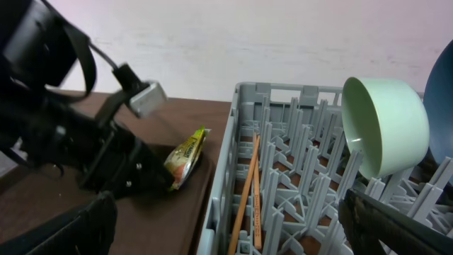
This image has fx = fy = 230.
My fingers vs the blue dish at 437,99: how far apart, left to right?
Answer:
About 276 millimetres right.
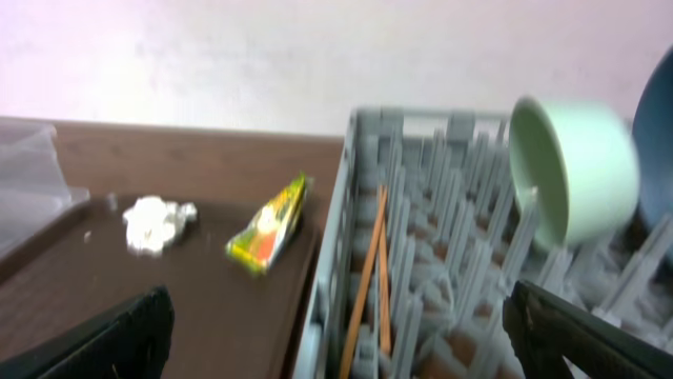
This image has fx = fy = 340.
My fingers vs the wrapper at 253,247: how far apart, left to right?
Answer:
About 82 millimetres left.
